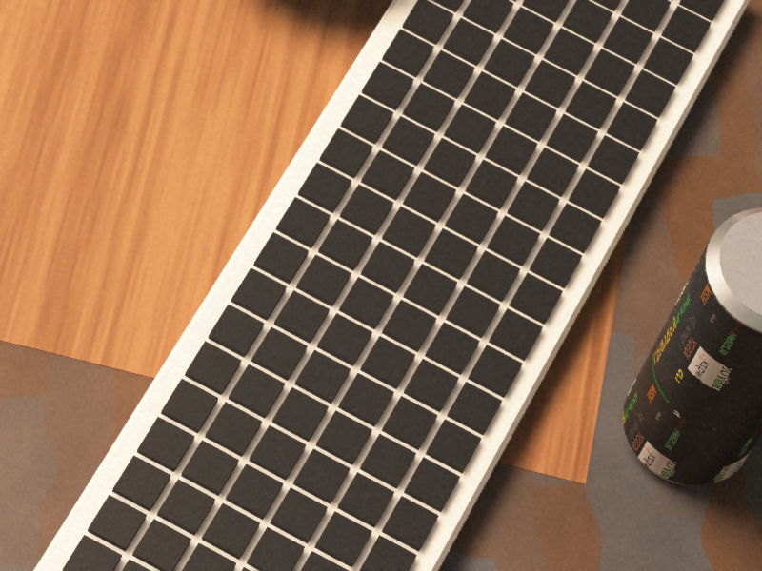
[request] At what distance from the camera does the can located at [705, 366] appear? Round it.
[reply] Roughly 1.1 m.
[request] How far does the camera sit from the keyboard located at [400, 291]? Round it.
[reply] 1.2 m.
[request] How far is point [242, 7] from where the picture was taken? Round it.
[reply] It's 1.3 m away.
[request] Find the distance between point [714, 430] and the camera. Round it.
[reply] 1.2 m or so.
